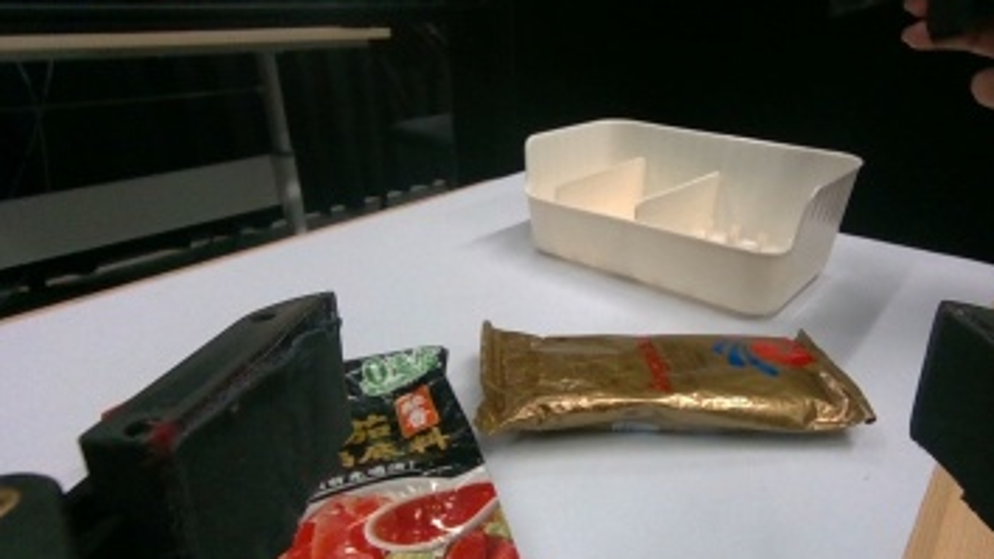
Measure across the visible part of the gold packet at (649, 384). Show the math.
Real size ≈ 19.2 cm
Opposite edges: (482, 380), (864, 390)
Apparent size = √((864 − 482)² + (390 − 380)²) = 382 px
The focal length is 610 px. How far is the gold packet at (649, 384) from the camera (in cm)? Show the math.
Distance from the camera = focal length × real size / apparent size = 610 × 19.2 / 382 = 30.7 cm
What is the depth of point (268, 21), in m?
1.141
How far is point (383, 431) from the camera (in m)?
0.271
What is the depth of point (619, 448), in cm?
29.5
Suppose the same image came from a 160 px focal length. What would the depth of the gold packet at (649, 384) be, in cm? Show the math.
Distance from the camera = focal length × real size / apparent size = 160 × 19.2 / 382 = 8.0 cm
